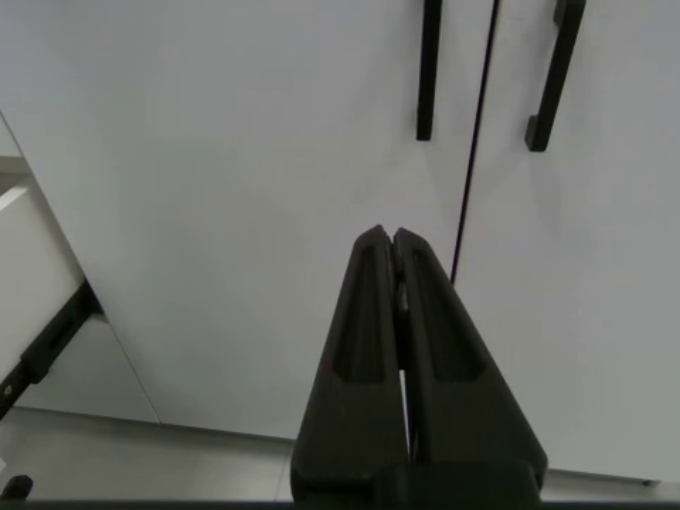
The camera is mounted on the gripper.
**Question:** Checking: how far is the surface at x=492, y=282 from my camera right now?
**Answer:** 436 mm

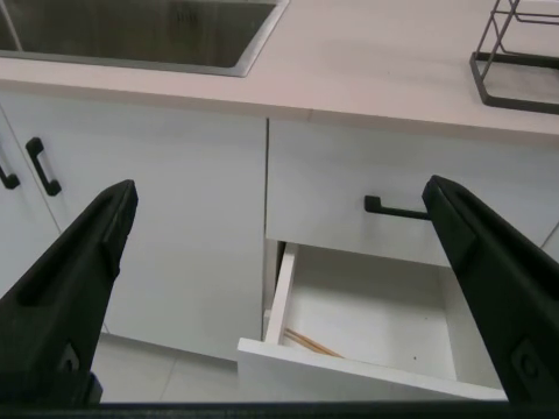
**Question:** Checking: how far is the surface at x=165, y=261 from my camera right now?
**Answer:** 681 mm

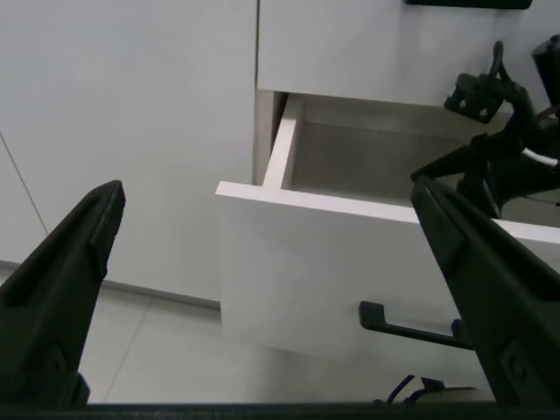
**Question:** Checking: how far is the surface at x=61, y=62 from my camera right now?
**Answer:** 447 mm

